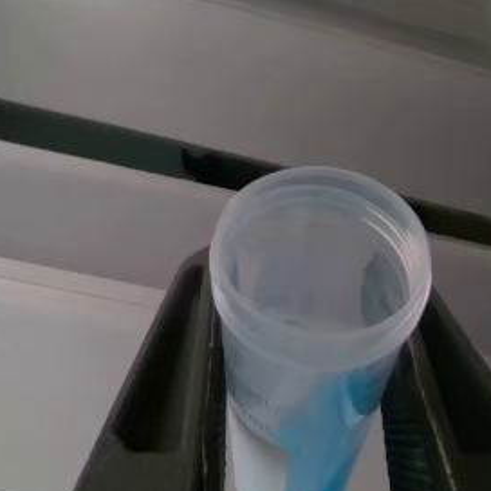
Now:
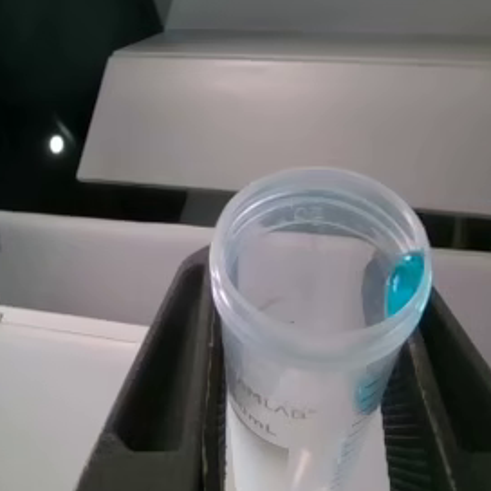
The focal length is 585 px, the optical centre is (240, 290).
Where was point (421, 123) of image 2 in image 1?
[242, 70]
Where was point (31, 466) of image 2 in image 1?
out of view
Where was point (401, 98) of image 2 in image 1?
[226, 41]
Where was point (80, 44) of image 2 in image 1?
out of view
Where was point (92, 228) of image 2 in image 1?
out of view
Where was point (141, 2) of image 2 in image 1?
out of view
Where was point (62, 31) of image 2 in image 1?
out of view
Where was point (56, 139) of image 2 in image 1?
out of view
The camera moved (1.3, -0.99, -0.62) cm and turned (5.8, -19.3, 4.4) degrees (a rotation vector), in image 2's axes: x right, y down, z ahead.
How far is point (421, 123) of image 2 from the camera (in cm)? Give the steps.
Same point in image 1: (242, 70)
Lens distortion: small
Corrected for the turn = (242, 70) rotated by (-5.8, 19.3, -4.4) degrees = (428, 119)
Shift in x = 428 − 421 = 7 px, too small to triangulate
Depth ≈ 144.8 cm
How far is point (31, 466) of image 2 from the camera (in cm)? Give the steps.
Same point in image 1: out of view, so can't triangulate
Depth ≈ 110.0 cm
